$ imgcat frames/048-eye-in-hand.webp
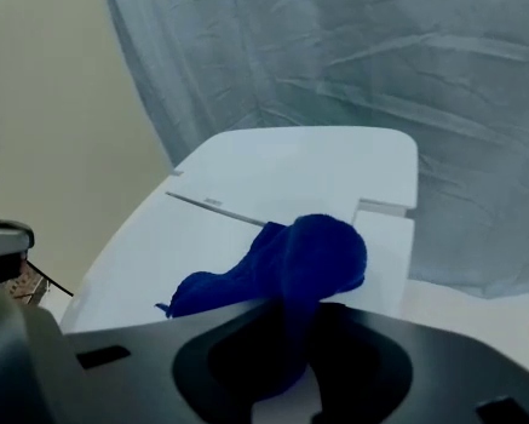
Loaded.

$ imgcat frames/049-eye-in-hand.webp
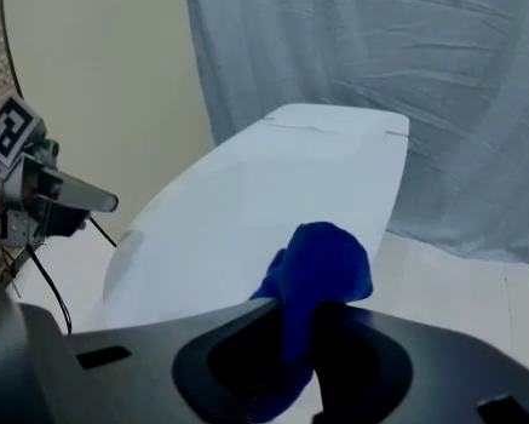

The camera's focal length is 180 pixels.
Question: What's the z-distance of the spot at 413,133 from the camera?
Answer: Depth: 0.438 metres.

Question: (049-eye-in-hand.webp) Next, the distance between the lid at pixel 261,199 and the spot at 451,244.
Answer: About 0.782 metres apart.

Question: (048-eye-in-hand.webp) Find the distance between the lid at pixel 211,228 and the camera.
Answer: Maybe 0.205 metres.

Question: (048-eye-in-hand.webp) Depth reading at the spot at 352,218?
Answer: It's 0.142 metres away.

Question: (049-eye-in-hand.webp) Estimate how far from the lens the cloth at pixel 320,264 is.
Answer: About 0.094 metres.

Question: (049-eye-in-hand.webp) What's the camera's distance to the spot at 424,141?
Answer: Depth: 0.424 metres.

